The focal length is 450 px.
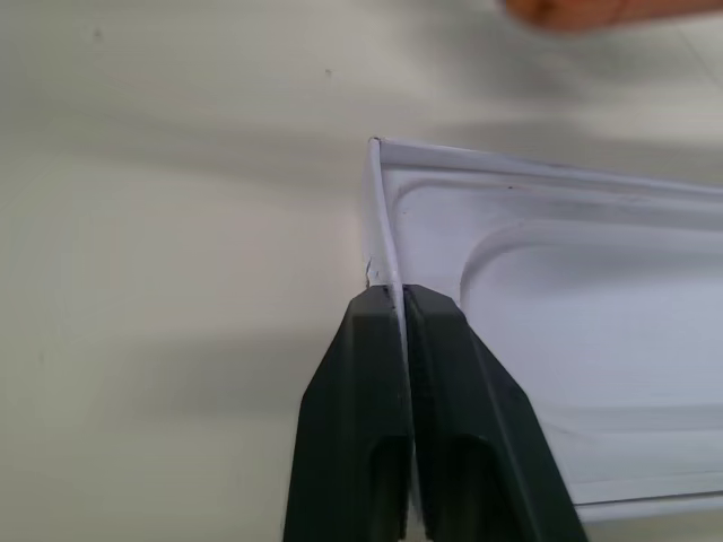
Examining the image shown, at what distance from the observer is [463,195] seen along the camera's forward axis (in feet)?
0.392

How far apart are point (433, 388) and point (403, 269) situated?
0.046 m

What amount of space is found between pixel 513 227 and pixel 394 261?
46mm

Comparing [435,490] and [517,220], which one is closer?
[435,490]

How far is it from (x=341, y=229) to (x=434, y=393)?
0.060 meters

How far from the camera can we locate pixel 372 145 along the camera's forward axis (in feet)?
0.378

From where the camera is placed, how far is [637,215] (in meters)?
0.132

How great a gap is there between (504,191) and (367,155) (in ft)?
0.127

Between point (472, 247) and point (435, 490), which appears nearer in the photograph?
point (435, 490)

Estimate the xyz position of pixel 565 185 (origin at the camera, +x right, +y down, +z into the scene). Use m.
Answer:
(0.059, -0.024, 0.125)

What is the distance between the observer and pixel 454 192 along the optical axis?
0.391ft

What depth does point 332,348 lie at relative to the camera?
74mm

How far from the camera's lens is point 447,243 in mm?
113

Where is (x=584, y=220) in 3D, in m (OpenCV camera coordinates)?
(0.066, -0.014, 0.127)

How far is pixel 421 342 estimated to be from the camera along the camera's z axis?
71 mm

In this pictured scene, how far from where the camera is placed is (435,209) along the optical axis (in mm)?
116

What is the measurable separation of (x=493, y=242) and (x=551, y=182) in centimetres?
2.6

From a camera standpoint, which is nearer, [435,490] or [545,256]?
[435,490]

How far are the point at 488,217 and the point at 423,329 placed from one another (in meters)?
0.058

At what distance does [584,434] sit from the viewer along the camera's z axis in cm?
9.4

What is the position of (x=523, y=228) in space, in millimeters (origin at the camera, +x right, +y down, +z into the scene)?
(46, -12, 122)
